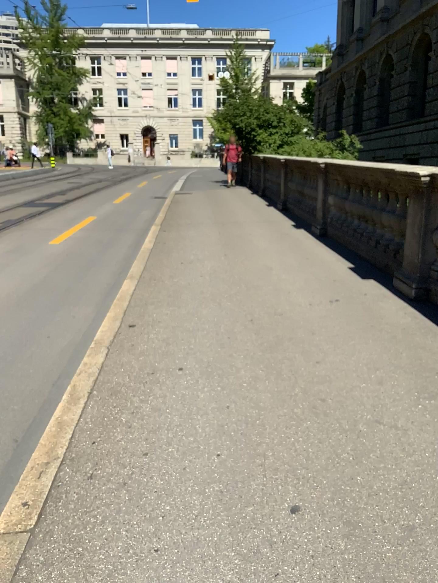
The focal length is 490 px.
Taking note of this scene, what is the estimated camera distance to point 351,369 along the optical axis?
9.82ft

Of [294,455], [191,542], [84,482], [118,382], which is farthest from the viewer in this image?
[118,382]

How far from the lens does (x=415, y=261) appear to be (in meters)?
4.34

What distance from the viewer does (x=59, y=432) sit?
2.42 m

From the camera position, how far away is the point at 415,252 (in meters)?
4.36

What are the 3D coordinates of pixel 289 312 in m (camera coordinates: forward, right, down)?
(4.04, 0.58, 0.18)

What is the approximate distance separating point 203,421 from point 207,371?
1.87ft

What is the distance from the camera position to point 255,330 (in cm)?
367

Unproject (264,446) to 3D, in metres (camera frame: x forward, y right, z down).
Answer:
(2.27, 0.21, 0.73)

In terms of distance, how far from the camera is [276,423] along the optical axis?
245cm

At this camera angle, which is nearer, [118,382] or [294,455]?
[294,455]

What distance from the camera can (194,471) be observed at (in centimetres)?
211

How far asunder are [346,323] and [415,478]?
1.83 meters

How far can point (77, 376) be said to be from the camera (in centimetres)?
299

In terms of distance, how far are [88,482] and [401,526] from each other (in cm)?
124

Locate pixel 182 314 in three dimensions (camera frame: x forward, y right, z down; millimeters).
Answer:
(4020, -307, 201)

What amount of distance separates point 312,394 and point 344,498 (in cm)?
84

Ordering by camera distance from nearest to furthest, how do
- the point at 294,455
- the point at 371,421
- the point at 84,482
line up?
the point at 84,482 → the point at 294,455 → the point at 371,421

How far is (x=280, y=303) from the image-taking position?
14.0 ft

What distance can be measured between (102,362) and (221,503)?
154cm

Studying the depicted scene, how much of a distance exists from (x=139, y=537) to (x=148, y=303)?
2698 mm

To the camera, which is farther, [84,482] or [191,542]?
[84,482]
